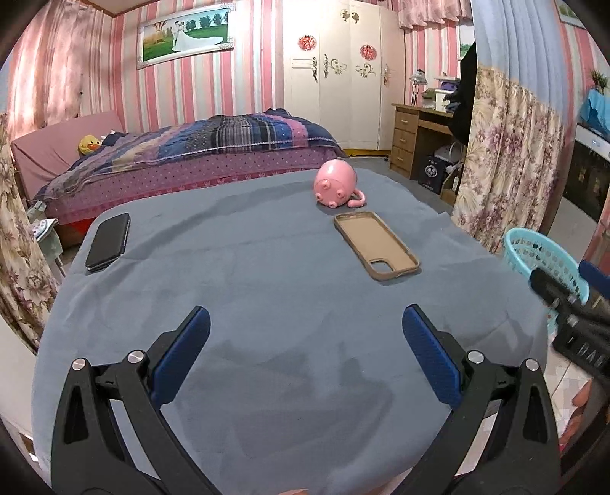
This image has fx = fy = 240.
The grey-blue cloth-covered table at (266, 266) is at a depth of twenty-nine centimetres.
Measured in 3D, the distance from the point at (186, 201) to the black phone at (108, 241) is eighteen centimetres.
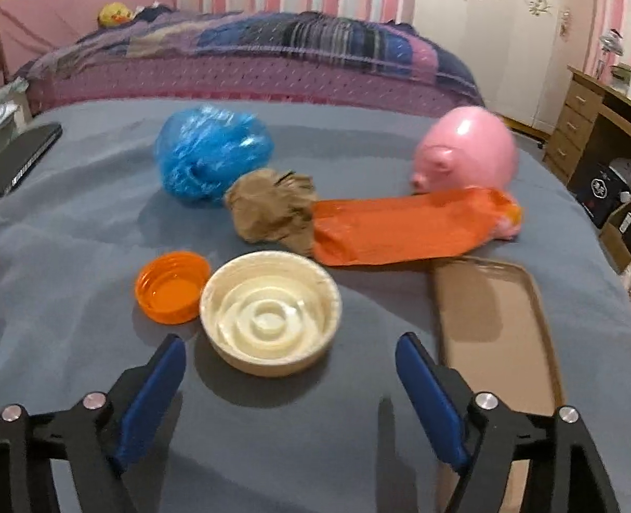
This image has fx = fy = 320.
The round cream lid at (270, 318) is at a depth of fourteen centimetres.
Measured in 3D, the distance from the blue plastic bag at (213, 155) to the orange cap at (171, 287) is eight centimetres.
